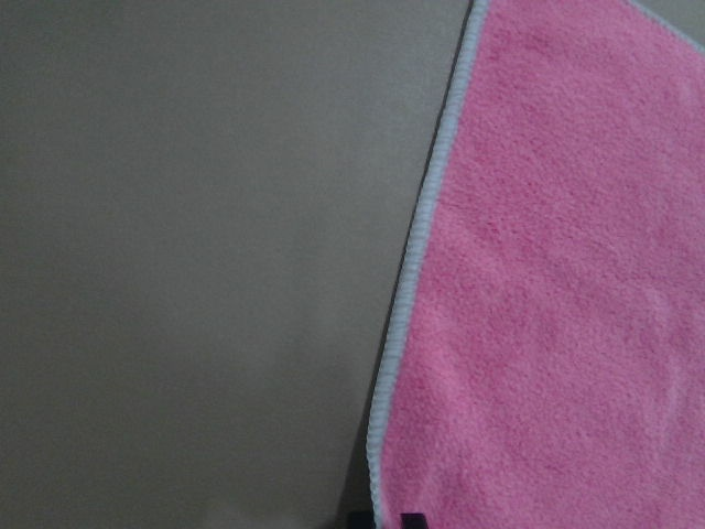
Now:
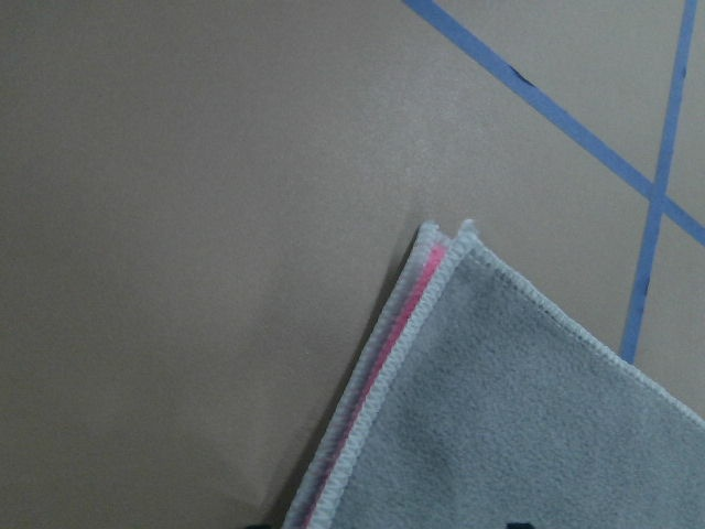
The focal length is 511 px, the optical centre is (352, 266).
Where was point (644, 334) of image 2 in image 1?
out of view
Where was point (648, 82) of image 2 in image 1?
out of view
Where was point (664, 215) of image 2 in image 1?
out of view
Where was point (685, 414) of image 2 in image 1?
out of view
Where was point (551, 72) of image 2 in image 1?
out of view
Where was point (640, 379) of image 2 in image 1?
out of view
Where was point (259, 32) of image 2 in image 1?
out of view
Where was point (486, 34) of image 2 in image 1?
out of view
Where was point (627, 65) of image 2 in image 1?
out of view
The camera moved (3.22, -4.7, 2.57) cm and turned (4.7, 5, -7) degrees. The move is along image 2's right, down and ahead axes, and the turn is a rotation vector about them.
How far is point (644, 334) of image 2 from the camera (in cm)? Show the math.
Match in image 1: out of view, so can't triangulate
Depth by eye ≈ 23.1 cm
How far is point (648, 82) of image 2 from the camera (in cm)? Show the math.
Match in image 1: out of view, so can't triangulate
Depth by eye ≈ 26.1 cm
